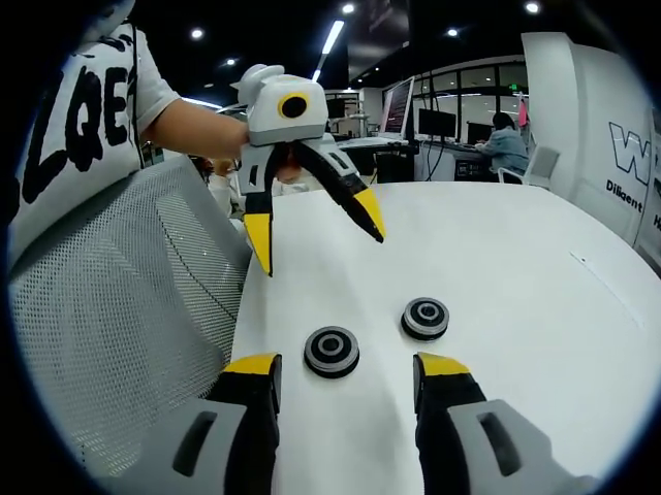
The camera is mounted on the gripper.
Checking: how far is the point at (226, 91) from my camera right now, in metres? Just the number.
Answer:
3.56
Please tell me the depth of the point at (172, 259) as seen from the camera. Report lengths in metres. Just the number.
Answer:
0.20
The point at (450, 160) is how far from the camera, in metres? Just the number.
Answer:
1.75
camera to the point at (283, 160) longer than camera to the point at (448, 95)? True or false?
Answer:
false
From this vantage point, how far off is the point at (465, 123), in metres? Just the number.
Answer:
3.07
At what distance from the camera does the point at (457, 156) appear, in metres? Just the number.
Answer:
1.69
